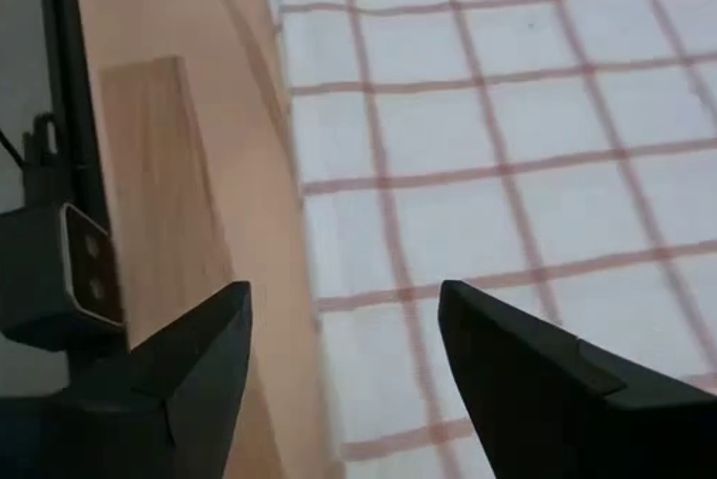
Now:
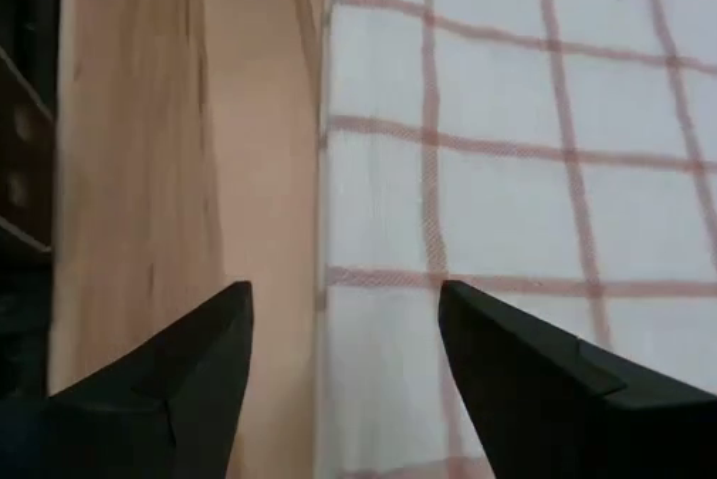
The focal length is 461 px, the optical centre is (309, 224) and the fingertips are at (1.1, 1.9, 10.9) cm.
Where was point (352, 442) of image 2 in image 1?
[353, 425]
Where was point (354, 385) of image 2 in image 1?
[349, 387]
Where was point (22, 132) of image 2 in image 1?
[92, 252]
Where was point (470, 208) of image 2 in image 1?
[425, 230]
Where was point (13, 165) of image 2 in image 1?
[90, 273]
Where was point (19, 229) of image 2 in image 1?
[102, 316]
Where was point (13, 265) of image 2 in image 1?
[97, 335]
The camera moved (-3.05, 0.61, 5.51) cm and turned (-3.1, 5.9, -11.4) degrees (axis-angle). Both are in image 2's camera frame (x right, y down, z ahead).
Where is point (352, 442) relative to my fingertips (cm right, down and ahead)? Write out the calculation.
Same point in image 1: (353, 425)
Lens distortion: small
Without the rotation = (353, 425) rotated by (3.1, -5.9, 11.4) degrees = (268, 396)
Disparity in x = 268 - 352 = -84 px
Pixels from centre = 268 - 309 = -41 px
Depth = (focal length * move right - pixels from centre * move ahead) / disparity = (461 * (-3.05) - (-41) * 5.51) / (-84) = (-1406.05 - (-225.91)) / (-84) = -1180.14 / (-84) = 14.0 cm
Right of the camera = (x - centre x) * depth / focal length = (352 - 309) * 14.0 / 461 = 1.3 cm
Down from the camera = (y - centre y) * depth / focal length = (442 - 224) * 14.0 / 461 = 6.6 cm
Offset = (right, down, depth) - fingertips = (1.3, 6.6, 14.0) - (1.1, 1.9, 10.9) = (0.2, 4.7, 3.1) cm
Is that point where the fingertips would close? no
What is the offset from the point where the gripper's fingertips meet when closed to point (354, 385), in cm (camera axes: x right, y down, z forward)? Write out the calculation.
Same point in image 1: (349, 387)
Lens distortion: small
Without the rotation = (349, 387) rotated by (3.1, -5.9, 11.4) degrees = (271, 359)
Disparity in x = 271 - 354 = -83 px
Pixels from centre = 271 - 309 = -38 px
Depth = (focal length * move right - pixels from centre * move ahead) / disparity = (461 * (-3.05) - (-38) * 5.51) / (-83) = (-1406.05 - (-209.38)) / (-83) = -1196.67 / (-83) = 14.4 cm
Right of the camera = (x - centre x) * depth / focal length = (354 - 309) * 14.4 / 461 = 1.4 cm
Down from the camera = (y - centre y) * depth / focal length = (385 - 224) * 14.4 / 461 = 5.0 cm
Offset = (right, down, depth) - fingertips = (1.4, 5.0, 14.4) - (1.1, 1.9, 10.9) = (0.3, 3.1, 3.5) cm
Is that point where the fingertips would close? no
